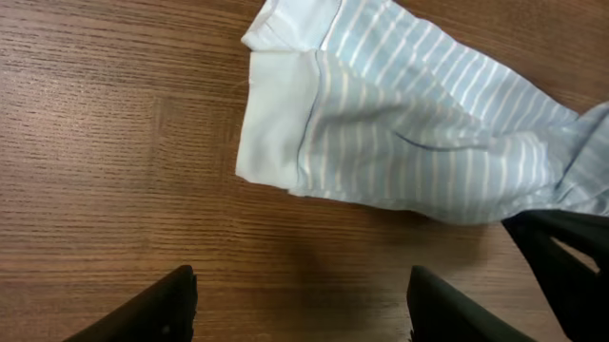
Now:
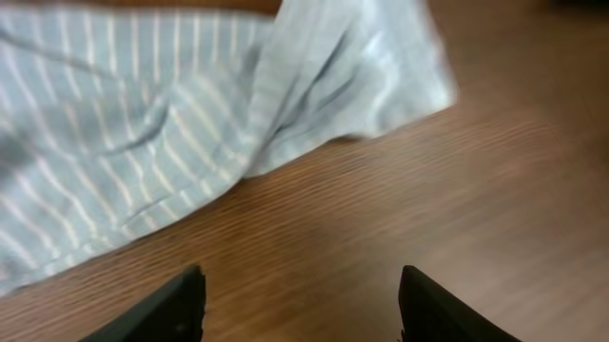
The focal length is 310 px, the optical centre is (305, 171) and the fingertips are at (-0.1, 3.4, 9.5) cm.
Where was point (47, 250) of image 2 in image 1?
[334, 181]
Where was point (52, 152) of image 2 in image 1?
[388, 125]
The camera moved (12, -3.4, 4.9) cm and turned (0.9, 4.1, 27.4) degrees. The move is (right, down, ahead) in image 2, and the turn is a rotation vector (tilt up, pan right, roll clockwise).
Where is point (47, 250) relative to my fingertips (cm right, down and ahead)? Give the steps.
Same point in image 1: (334, 181)
Lens distortion: small
With the camera's turn undone = (334, 181) rotated by (-0.9, -4.1, -27.4) degrees = (315, 176)
Shift in x = 315 − 47 = 268 px
Pixels from centre = 315 − 305 = 10 px
Depth = (focal length × move right − pixels from centre × move ahead) ÷ shift = (310 × 12 − 10 × 4.9) ÷ 268 = (3720 − 49) ÷ 268 = 3671 ÷ 268 = 13.7 cm
Right of the camera ≈ -11.6 cm
Down from the camera ≈ 3.5 cm
Offset = (right, down, depth) − fingertips = (-11.6, 3.5, 13.7) − (-0.1, 3.4, 9.5) = (-11.5, 0.1, 4.2) cm
Between the fingers? no
